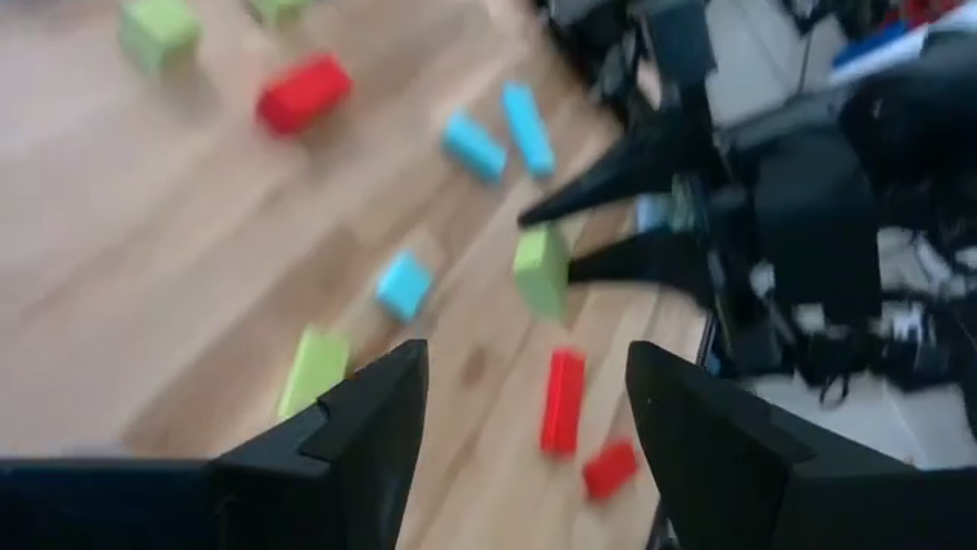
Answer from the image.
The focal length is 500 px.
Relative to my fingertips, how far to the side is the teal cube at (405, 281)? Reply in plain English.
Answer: Estimate: 7.2 centimetres to the left.
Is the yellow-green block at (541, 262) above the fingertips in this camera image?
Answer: Yes.
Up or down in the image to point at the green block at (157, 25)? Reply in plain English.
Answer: Needs to go up.
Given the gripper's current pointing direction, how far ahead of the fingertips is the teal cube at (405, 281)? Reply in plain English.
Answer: Estimated 23.2 centimetres.
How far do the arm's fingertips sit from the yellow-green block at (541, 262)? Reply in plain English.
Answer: About 12.5 centimetres from the yellow-green block at (541, 262).
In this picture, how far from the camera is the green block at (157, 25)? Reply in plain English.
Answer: It's 27.7 centimetres away.
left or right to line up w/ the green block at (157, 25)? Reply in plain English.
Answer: The green block at (157, 25)? left.
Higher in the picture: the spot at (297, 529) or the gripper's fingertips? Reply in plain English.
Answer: In the picture, the gripper's fingertips appear higher than the spot at (297, 529).
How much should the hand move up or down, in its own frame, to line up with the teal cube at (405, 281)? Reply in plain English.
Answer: You'd move 6.6 centimetres down.
